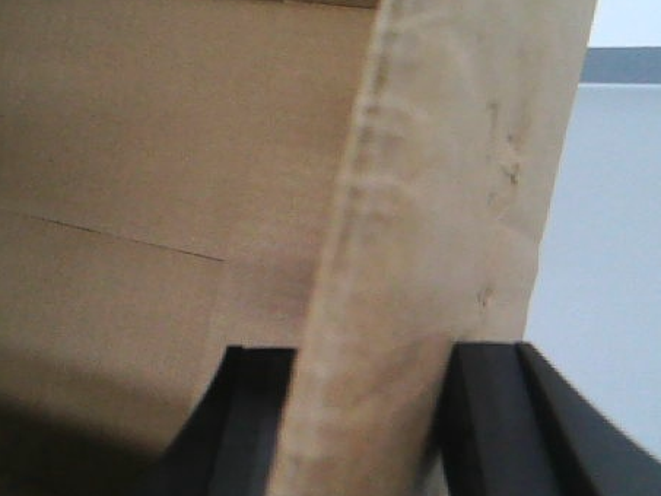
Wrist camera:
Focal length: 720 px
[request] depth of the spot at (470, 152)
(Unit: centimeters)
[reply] Depth: 10.6cm.
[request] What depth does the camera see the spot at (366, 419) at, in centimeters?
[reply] Its depth is about 8.0cm.
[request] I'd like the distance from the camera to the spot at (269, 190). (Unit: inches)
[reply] Its depth is about 13.8in.
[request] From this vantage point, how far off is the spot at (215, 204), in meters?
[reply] About 0.356m from the camera.
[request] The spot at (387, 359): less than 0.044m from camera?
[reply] No.
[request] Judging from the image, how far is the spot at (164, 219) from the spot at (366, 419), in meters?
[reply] Roughly 0.300m in a straight line.
